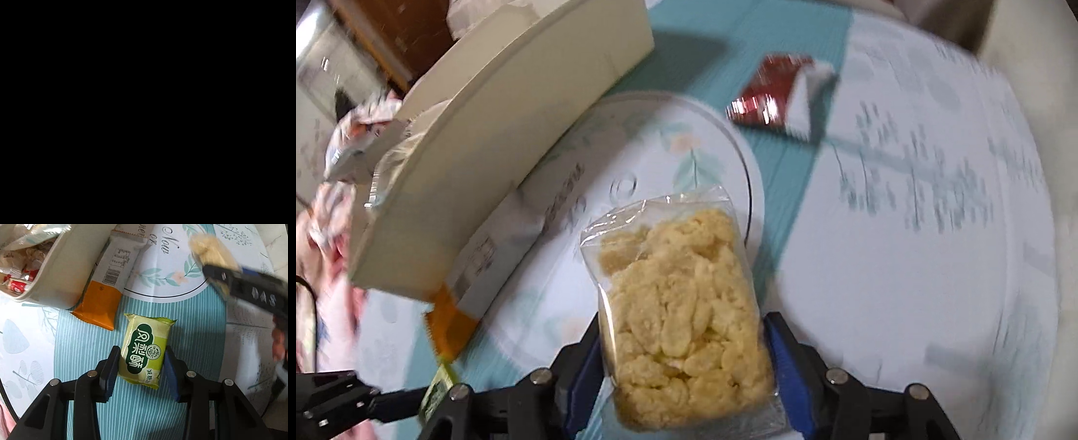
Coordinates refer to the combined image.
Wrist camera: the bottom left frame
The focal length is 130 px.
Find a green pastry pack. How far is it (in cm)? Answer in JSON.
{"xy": [144, 352], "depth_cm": 10.0}
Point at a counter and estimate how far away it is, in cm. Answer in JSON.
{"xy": [90, 342], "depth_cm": 13.7}
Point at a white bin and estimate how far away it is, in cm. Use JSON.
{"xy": [71, 258], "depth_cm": 8.4}
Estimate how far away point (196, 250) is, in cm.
12.7
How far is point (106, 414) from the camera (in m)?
0.125
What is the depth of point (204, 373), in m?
0.139
